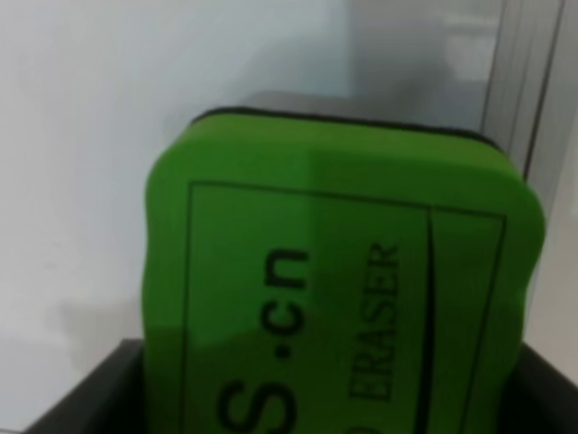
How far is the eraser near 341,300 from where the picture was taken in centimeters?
9.7 cm
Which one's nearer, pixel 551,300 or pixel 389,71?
pixel 389,71
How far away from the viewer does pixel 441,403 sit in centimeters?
10.1 cm
